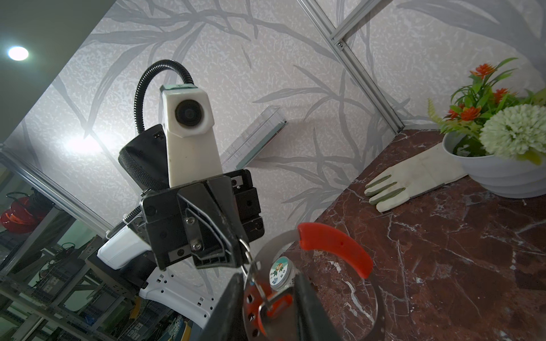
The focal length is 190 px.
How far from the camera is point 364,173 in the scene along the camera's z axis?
0.691 m

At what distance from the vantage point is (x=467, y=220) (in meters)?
0.357

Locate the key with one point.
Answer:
(273, 304)

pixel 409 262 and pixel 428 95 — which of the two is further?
pixel 428 95

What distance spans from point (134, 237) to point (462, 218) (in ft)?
1.916

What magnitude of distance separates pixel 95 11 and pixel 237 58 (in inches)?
17.41

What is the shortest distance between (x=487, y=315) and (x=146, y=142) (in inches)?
19.39

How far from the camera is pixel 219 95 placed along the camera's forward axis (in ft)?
2.222

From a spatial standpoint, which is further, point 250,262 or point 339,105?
point 339,105

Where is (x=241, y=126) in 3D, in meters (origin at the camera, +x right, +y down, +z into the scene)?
(-0.090, -0.156, 0.705)

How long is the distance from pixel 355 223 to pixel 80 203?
3.067 feet

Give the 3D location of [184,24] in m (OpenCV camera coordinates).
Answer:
(-0.265, -0.451, 0.627)

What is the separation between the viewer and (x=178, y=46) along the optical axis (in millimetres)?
637

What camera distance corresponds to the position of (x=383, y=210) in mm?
505

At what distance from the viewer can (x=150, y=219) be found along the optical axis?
152 millimetres

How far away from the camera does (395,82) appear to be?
24.38 inches

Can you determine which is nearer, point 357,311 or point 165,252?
point 165,252

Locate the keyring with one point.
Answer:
(333, 245)

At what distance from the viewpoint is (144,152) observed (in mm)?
213
